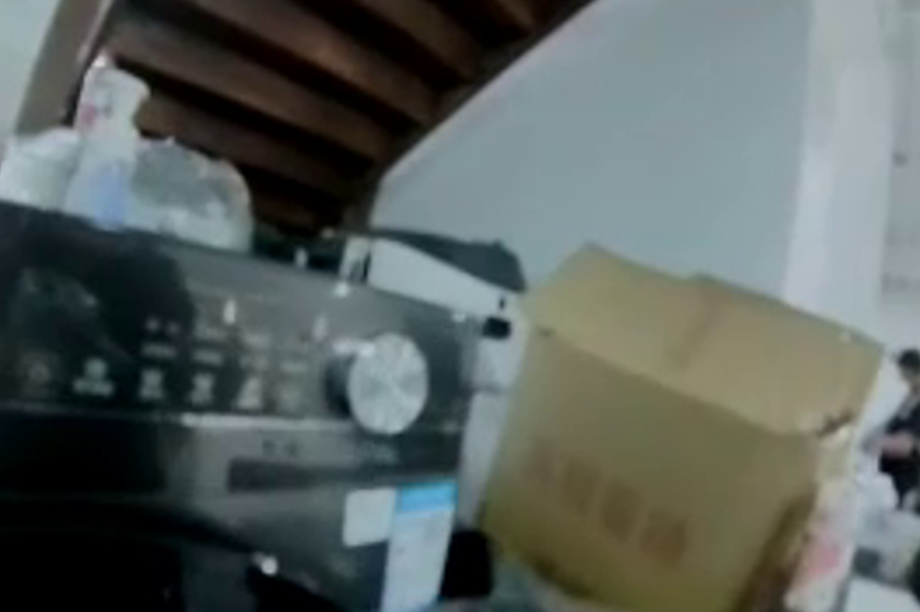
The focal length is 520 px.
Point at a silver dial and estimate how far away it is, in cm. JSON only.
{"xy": [390, 375], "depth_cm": 33.2}
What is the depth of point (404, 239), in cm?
139.5
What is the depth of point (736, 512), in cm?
69.4
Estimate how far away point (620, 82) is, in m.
1.64
